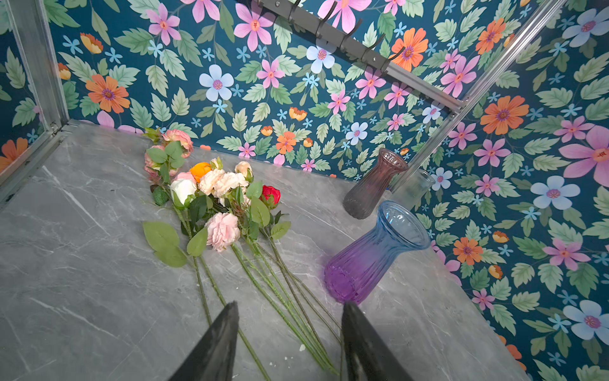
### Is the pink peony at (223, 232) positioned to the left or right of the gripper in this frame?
left

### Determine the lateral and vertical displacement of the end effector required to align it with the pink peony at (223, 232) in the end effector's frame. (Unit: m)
0.131 m to the left, then 0.163 m down

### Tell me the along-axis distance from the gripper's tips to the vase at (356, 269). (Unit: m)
0.252 m

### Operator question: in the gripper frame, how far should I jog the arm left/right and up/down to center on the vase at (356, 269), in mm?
132 mm to the right, then 229 mm down

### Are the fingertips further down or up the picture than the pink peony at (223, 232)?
down

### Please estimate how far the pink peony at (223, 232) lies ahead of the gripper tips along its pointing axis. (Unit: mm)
280 mm

